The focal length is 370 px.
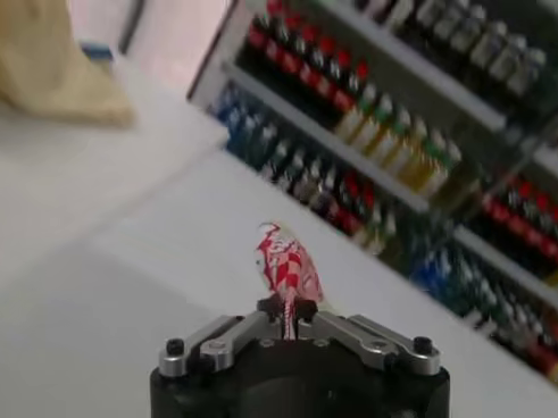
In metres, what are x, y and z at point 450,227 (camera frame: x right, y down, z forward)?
(0.579, 0.063, 1.276)

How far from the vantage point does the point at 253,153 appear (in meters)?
1.41

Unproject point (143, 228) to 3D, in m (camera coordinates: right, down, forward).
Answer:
(-0.133, 0.020, 0.363)

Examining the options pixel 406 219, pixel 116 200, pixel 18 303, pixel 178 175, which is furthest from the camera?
pixel 406 219

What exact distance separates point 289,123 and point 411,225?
0.64 m

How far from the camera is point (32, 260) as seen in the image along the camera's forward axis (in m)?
0.27

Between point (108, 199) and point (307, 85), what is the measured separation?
1.04 metres

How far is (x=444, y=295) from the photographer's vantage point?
1.48m

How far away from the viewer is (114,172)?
39.9 cm

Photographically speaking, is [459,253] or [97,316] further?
[459,253]

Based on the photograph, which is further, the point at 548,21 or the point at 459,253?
the point at 459,253

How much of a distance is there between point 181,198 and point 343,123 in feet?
3.23

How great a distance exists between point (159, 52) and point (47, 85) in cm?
184.2

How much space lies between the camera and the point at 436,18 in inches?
46.25

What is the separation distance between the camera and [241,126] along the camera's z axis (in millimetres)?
1373

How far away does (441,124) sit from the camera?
1536 mm

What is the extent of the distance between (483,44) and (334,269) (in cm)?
105.3

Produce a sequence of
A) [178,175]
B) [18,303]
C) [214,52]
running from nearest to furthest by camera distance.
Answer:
[18,303] → [178,175] → [214,52]

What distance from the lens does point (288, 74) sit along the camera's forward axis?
1.28 m

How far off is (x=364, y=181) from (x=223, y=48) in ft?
2.44

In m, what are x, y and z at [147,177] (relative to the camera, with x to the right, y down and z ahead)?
(-0.153, -0.036, 0.427)

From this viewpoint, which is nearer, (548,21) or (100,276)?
(100,276)

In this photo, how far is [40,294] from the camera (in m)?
0.26
